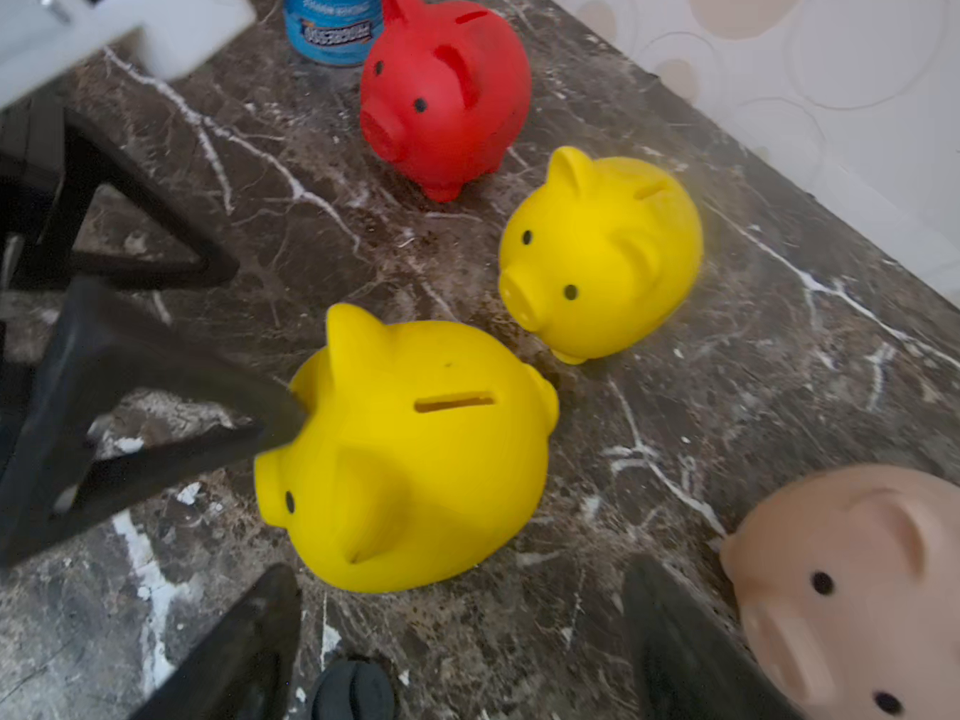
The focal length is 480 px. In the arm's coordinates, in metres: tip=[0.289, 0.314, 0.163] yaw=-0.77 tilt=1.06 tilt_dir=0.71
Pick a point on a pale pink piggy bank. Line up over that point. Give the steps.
Pale pink piggy bank: at (910, 626)
Spot straight below the gripper: (404, 627)
Offset right in the image ≈ 0.171 m
Offset up in the image ≈ 0.000 m
Image right, in the arm's axes = (cos(yaw), sin(yaw)) = (cos(-0.77), sin(-0.77)) = (0.718, -0.696)
Image up, in the arm's axes = (-sin(yaw), cos(yaw)) = (0.696, 0.718)
Move = offset right · image right + offset up · image up = 0.171 · (0.718, -0.696) + 0.000 · (0.696, 0.718) = (0.123, -0.119) m
New position = tip + move = (0.289, 0.314) + (0.123, -0.119) = (0.412, 0.195) m
Length of the move = √(0.123² + (-0.119)²) = 0.171 m
Lined up already (within 0.02 m)? 0.171 ≥ 0.02, so no
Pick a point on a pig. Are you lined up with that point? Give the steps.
Pig: at (445, 70)
Spot straight below the gripper: (404, 627)
Offset right in the image ≈ -0.005 m (as if seen from straight overhead; perspective puts the point's pixel right of the landing spot)
Offset up in the image ≈ 0.249 m
Image right, in the arm's axes = (cos(yaw), sin(yaw)) = (cos(-0.77), sin(-0.77)) = (0.718, -0.696)
Image up, in the arm's axes = (-sin(yaw), cos(yaw)) = (0.696, 0.718)
Move = offset right · image right + offset up · image up = -0.005 · (0.718, -0.696) + 0.249 · (0.696, 0.718) = (0.170, 0.182) m
New position = tip + move = (0.289, 0.314) + (0.170, 0.182) = (0.459, 0.496) m
Length of the move = √(0.170² + 0.182²) = 0.249 m
Lined up (within 0.02 m)? 0.249 ≥ 0.02, so no
